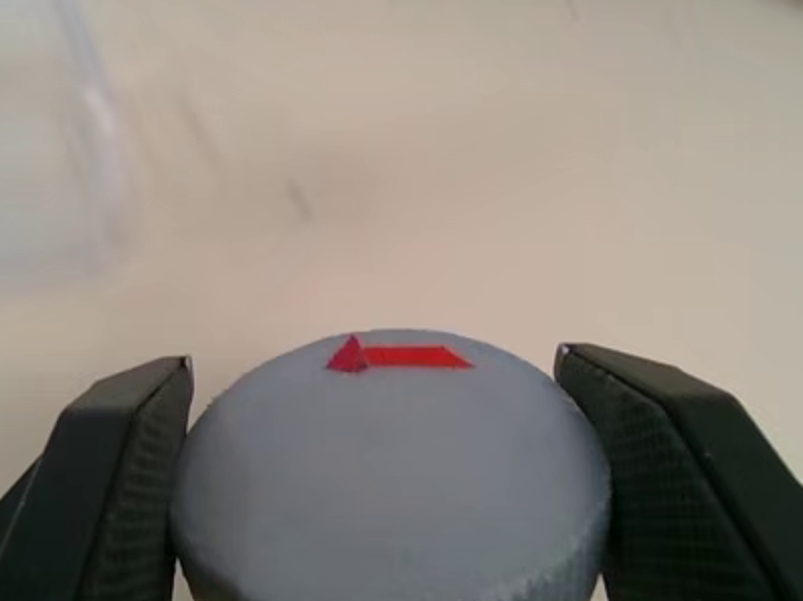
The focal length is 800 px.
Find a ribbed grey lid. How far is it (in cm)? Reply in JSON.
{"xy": [391, 527], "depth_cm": 7.5}
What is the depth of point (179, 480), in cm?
8.6
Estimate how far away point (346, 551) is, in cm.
7.3
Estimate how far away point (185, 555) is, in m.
0.080
